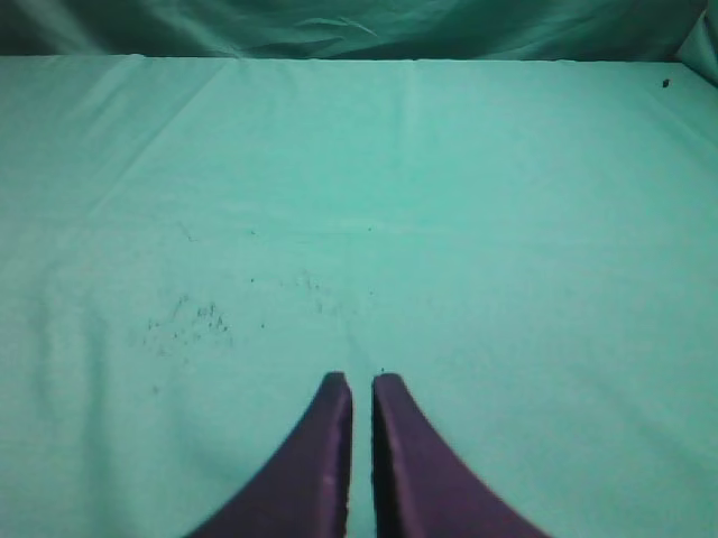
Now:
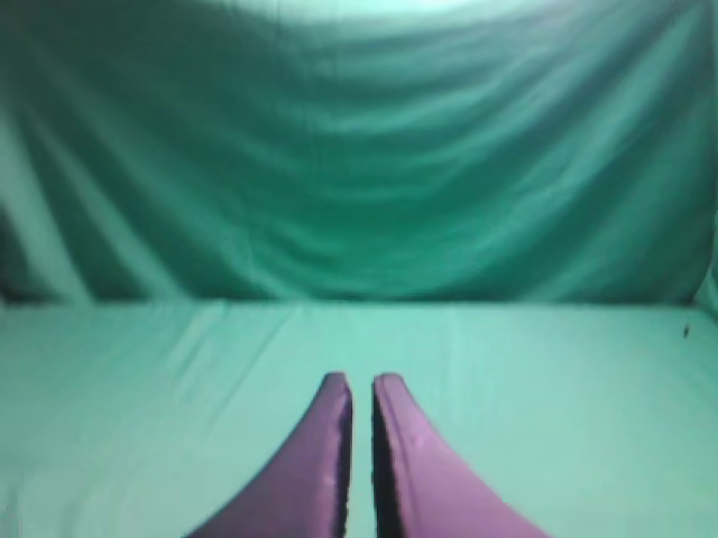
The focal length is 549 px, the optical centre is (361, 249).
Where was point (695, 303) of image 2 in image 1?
[677, 58]
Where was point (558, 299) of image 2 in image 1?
[528, 56]
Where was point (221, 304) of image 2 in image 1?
[139, 56]
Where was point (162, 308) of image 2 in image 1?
[69, 60]
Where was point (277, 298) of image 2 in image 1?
[205, 50]
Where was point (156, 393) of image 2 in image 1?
[59, 138]
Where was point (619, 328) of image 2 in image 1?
[592, 80]
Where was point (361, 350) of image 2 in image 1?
[301, 100]
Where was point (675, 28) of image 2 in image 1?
out of view
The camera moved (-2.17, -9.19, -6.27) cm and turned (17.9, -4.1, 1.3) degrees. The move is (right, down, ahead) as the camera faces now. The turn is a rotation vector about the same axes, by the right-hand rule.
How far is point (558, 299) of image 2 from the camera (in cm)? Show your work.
Same point in image 1: (528, 56)
Lens distortion: small
Corrected for the turn = (528, 56) rotated by (-17.9, 4.1, -1.3) degrees = (559, 229)
Shift in y = 229 − 299 = -70 px
Pixels from centre = 229 − 249 = -20 px
Depth = (focal length × move down − pixels from centre × move ahead) ÷ shift = (549 × (-9.19) − (-20) × (-6.27)) ÷ (-70) = (-5045.31 − 125.4) ÷ (-70) = -5170.71 ÷ (-70) = 73.9 cm
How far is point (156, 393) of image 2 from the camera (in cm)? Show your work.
Same point in image 1: (59, 138)
Lens distortion: small
Corrected for the turn = (59, 138) rotated by (-17.9, 4.1, -1.3) degrees = (111, 318)
Shift in y = 318 − 393 = -75 px
Pixels from centre = 318 − 249 = 69 px
Depth = (focal length × move down − pixels from centre × move ahead) ÷ shift = (549 × (-9.19) − 69 × (-6.27)) ÷ (-75) = (-5045.31 − (-432.63)) ÷ (-75) = -4612.68 ÷ (-75) = 61.5 cm
